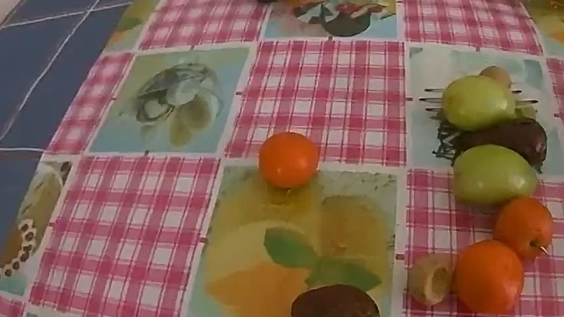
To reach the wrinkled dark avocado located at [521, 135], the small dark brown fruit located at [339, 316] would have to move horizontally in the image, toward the right.
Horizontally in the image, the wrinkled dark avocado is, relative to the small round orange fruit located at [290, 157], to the right.
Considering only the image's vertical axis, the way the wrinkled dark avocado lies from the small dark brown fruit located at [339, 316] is up.
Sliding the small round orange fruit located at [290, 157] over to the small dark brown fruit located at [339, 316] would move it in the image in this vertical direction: down.
